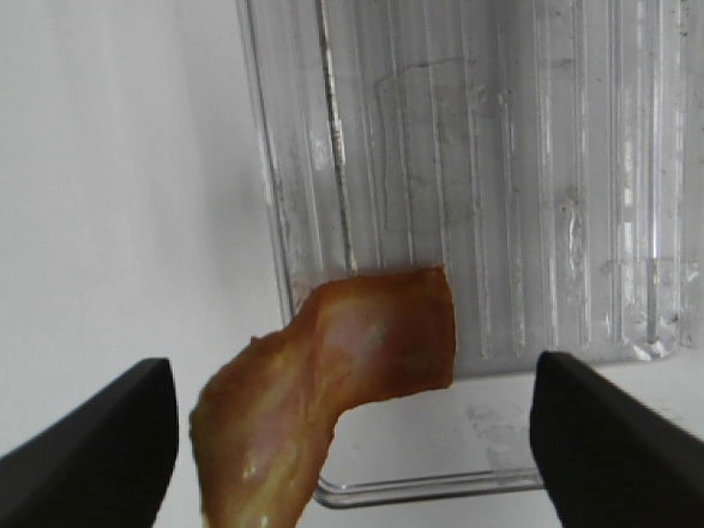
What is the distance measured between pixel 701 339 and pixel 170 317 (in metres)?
0.18

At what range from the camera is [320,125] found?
186 mm

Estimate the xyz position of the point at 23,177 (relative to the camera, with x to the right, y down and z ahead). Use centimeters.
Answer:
(-10.4, -2.8, 18.8)

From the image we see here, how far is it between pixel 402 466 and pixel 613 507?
8.6 centimetres

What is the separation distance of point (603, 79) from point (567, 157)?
0.03m

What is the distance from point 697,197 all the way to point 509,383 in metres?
0.09

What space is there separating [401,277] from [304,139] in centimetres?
5.5

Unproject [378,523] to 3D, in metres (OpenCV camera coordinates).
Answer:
(0.010, 0.095, 0.223)

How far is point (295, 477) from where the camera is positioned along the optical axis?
13.9 cm

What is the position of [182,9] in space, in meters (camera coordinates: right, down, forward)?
(-0.051, -0.077, 0.176)

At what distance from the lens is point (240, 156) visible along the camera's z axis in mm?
187

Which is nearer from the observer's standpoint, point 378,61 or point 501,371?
point 378,61

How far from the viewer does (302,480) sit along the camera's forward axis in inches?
5.62

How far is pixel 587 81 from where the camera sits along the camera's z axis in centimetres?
18.3

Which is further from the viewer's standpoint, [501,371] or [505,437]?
[501,371]

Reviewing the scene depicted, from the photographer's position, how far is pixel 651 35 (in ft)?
0.59

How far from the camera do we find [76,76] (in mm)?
181

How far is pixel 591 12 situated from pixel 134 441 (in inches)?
6.70

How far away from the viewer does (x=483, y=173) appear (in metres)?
0.19

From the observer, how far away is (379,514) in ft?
0.73

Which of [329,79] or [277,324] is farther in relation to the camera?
[277,324]
